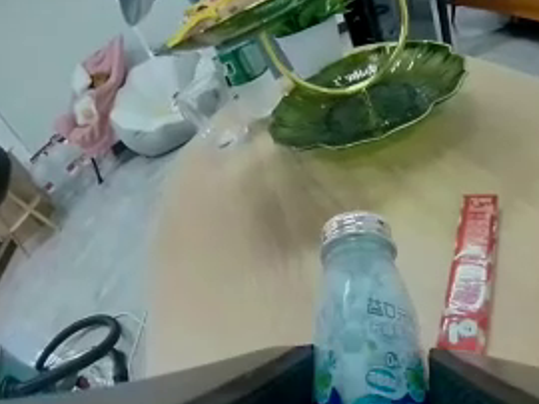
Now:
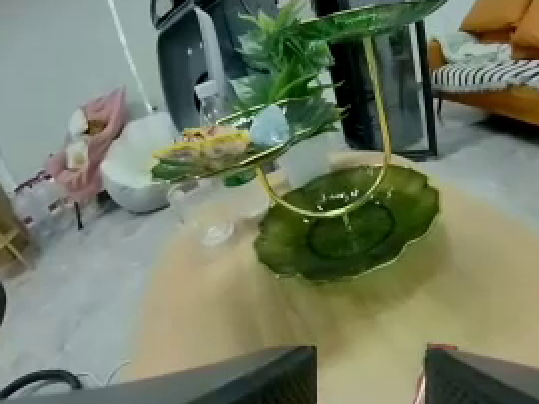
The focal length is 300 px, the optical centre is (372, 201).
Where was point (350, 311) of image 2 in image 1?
[376, 176]
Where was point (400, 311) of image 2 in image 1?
[430, 170]
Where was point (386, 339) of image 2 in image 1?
[417, 196]
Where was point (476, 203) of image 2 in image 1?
[501, 72]
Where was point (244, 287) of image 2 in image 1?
[264, 176]
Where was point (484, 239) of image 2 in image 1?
[513, 102]
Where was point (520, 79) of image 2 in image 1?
out of view
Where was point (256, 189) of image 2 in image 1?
[267, 82]
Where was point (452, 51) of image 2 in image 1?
out of view
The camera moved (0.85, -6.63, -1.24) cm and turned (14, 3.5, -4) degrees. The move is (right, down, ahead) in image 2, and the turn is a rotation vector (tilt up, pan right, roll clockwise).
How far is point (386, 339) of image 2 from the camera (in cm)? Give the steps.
Same point in image 1: (417, 196)
Lens distortion: too large to triangulate
Estimated depth ~ 26.1 cm
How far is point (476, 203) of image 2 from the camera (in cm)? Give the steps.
Same point in image 1: (501, 72)
Lens distortion: too large to triangulate
Estimated depth ~ 41.0 cm
